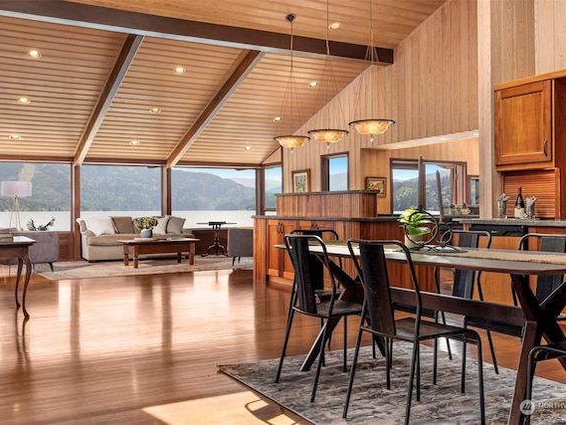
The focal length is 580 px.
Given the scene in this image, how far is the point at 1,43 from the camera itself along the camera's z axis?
26.3ft

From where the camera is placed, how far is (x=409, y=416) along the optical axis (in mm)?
2590

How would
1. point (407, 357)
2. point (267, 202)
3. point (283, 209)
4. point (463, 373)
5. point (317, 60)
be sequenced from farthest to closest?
1. point (267, 202)
2. point (317, 60)
3. point (283, 209)
4. point (407, 357)
5. point (463, 373)

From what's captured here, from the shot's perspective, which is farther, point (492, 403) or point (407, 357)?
point (407, 357)

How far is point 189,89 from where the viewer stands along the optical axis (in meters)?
10.1

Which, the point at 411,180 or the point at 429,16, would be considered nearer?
the point at 429,16

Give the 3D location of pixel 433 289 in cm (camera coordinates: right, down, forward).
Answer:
(170, 87, 657)

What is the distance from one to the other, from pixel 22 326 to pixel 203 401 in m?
2.68

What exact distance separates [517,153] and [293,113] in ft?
22.3

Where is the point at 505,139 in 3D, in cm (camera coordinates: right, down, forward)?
(214, -70, 559)

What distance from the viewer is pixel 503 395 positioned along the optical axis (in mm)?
3064

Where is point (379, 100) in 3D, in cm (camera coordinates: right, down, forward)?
(169, -197, 1018)

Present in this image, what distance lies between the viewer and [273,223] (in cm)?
802

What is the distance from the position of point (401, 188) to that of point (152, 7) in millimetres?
6059

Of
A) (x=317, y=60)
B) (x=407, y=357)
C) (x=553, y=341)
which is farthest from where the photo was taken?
(x=317, y=60)

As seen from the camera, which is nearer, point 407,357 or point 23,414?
point 23,414

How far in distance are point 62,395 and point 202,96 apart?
313 inches

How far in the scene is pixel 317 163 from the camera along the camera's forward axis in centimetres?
1192

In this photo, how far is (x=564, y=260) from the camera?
2.78 m

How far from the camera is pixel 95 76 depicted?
9126 mm

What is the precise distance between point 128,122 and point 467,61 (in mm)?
6166

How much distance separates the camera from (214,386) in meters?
3.28

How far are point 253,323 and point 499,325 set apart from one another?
2480 mm
